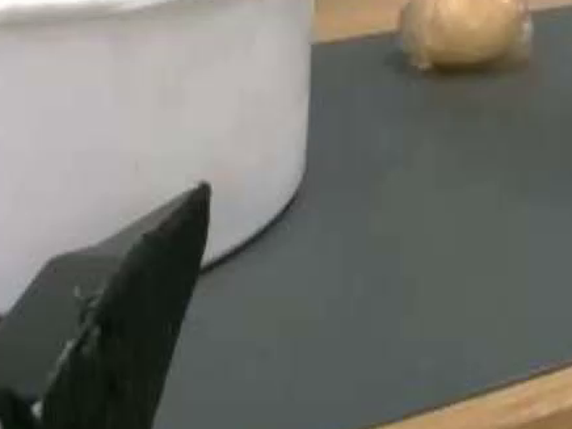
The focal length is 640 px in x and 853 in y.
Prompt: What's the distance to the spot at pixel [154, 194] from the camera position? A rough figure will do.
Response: 263 millimeters

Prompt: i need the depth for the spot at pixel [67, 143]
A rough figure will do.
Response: 243 millimeters

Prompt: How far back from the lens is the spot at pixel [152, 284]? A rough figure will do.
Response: 113 millimeters

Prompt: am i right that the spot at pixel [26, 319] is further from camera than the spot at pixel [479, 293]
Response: nope

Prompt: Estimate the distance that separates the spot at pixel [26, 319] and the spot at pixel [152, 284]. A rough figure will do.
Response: 21 millimeters

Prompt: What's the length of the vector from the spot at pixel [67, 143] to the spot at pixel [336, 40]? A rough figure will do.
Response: 370 millimeters

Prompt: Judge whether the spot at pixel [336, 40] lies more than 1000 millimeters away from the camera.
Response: nope

